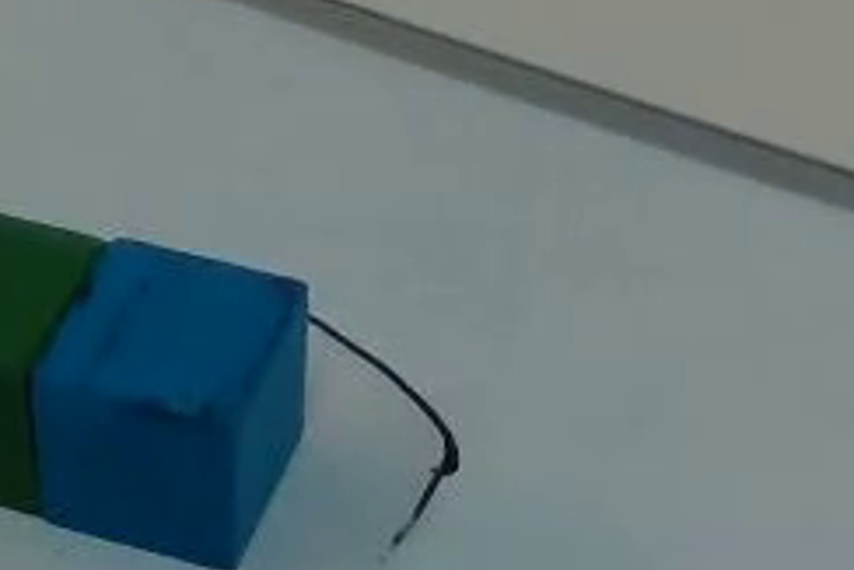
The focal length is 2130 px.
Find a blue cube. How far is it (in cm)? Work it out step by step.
Pixel: (169, 379)
Edges: (129, 544), (207, 261)
Size in pixels = √((207 - 129)² + (544 - 261)²) = 294 px
Real size ≈ 6.8 cm
Depth = focal length · real size / size in pixels = 2130 · 6.8 / 294 = 49.3 cm
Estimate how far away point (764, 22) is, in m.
0.652
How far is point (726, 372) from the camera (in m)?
0.545
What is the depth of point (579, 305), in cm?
56.3
